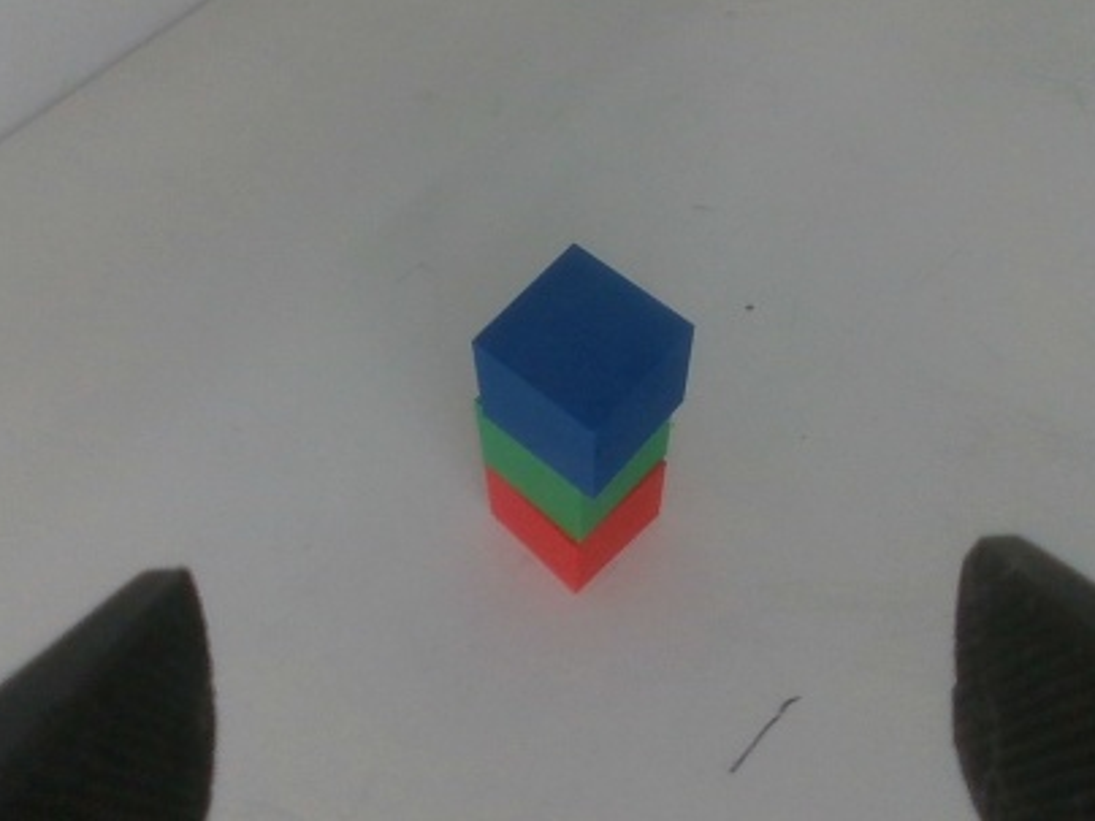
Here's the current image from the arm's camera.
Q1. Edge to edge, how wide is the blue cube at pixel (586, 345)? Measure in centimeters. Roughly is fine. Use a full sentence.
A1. The real width of the blue cube at pixel (586, 345) is roughly 6 cm.

